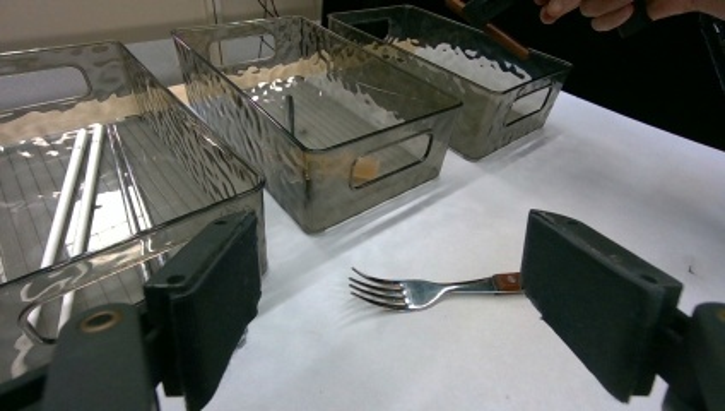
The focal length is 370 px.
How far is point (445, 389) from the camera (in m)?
0.205
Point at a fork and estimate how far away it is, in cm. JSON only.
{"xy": [395, 295], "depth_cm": 24.8}
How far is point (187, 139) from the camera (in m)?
0.284
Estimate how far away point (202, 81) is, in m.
0.344
